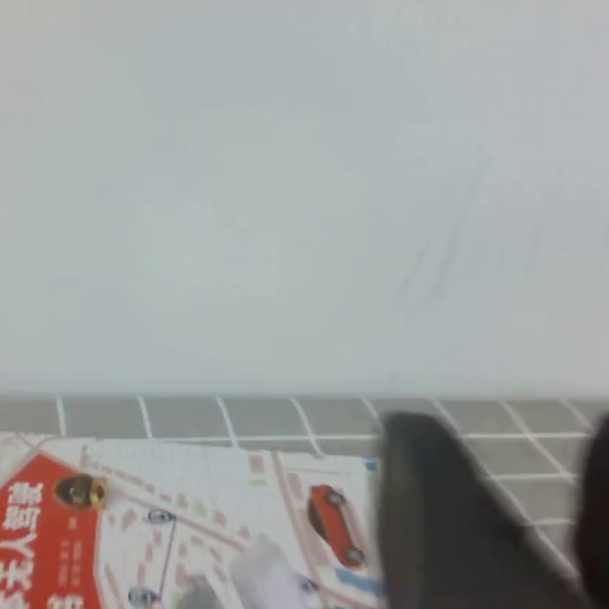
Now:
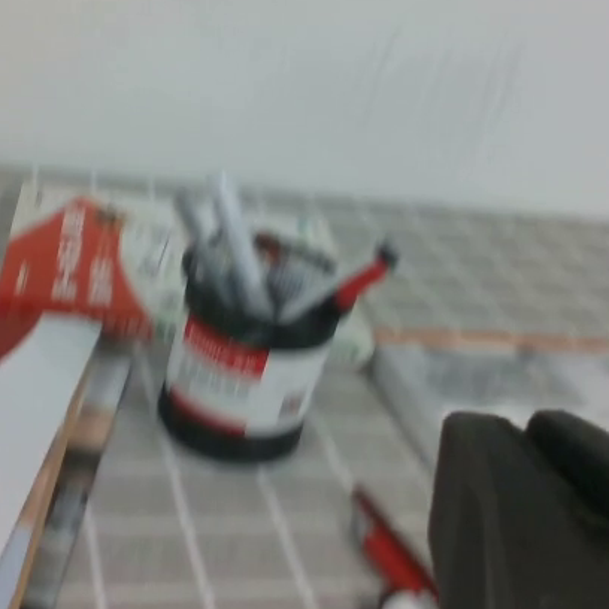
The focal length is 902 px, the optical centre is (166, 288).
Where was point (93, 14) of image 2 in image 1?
[45, 181]
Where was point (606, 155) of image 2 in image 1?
out of view
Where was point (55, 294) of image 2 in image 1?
out of view
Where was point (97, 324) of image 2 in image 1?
out of view
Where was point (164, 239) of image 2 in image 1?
[169, 527]
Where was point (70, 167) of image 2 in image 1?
[28, 390]
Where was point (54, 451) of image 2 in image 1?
out of view
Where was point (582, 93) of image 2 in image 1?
out of view
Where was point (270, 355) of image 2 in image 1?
out of view
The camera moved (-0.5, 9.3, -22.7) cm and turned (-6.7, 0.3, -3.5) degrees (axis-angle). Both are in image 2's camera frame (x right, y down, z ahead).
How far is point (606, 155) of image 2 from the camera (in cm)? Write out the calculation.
Match in image 1: out of view, so can't triangulate
Estimated depth ≈ 82.0 cm
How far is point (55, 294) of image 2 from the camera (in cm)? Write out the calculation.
Match in image 1: out of view, so can't triangulate
Estimated depth ≈ 55.7 cm
